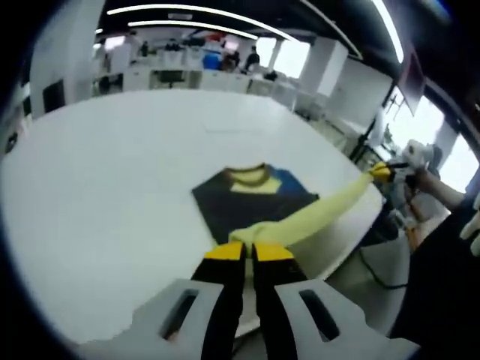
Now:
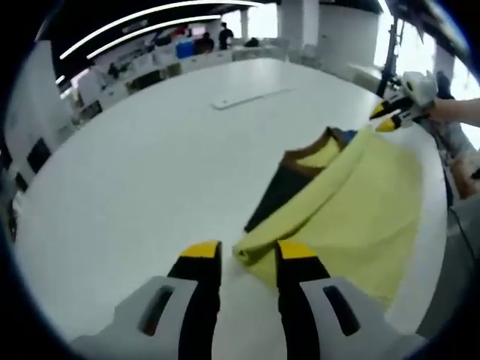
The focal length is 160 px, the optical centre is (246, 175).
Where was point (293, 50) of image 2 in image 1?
[305, 95]
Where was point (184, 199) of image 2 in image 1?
[169, 170]
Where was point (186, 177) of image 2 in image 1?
[174, 161]
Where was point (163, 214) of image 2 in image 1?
[157, 173]
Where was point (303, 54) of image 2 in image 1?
[312, 101]
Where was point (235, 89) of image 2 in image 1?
[225, 121]
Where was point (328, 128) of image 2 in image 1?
[263, 163]
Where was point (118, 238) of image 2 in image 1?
[129, 175]
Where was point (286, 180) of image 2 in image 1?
[219, 179]
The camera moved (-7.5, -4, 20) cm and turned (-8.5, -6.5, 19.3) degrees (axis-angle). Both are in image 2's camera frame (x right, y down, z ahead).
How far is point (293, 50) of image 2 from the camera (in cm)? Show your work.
Match in image 1: (305, 95)
Lens distortion: too large to triangulate
Depth by eye ≈ 237.3 cm
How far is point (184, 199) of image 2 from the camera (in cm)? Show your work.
Match in image 1: (169, 170)
Lens distortion: too large to triangulate
Depth by eye ≈ 18.7 cm
